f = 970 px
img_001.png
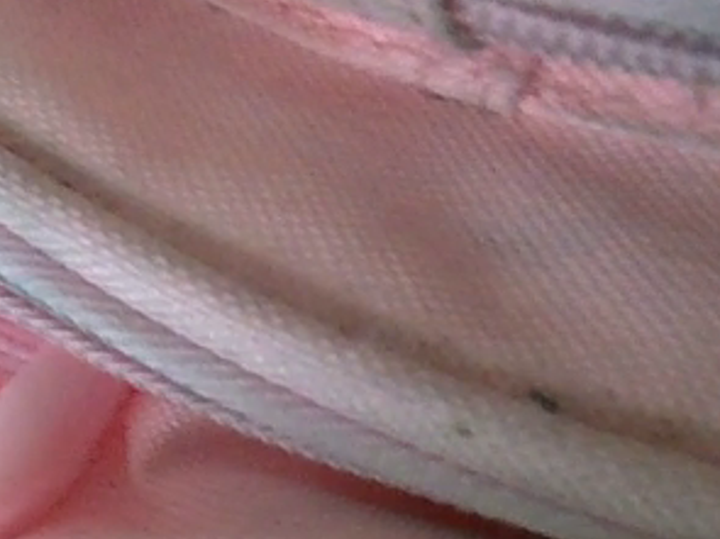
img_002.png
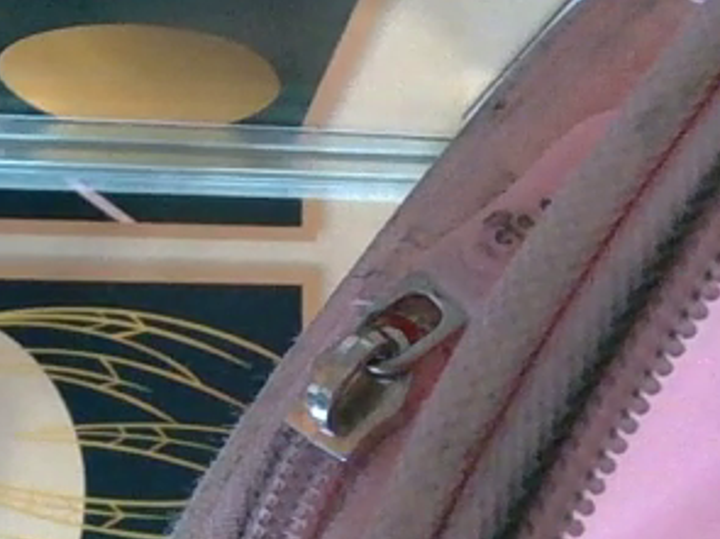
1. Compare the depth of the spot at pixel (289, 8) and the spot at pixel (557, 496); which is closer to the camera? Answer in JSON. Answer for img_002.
{"result": "spot at pixel (557, 496)"}
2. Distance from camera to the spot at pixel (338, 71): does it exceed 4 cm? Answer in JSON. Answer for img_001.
{"result": true}
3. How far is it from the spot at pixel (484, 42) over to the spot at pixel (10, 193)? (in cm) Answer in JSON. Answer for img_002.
{"result_cm": 35.6}
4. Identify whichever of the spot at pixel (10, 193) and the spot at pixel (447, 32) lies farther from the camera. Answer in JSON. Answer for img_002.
{"result": "spot at pixel (10, 193)"}
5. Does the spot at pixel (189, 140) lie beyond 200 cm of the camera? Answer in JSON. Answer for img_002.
{"result": false}
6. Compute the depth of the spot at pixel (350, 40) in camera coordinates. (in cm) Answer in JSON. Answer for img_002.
{"result_cm": 59.0}
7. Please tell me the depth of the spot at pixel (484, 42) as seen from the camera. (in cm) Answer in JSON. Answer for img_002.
{"result_cm": 59.7}
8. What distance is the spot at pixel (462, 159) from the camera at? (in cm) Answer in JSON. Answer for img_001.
{"result_cm": 6.9}
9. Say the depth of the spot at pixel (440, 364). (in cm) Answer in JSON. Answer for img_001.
{"result_cm": 6.3}
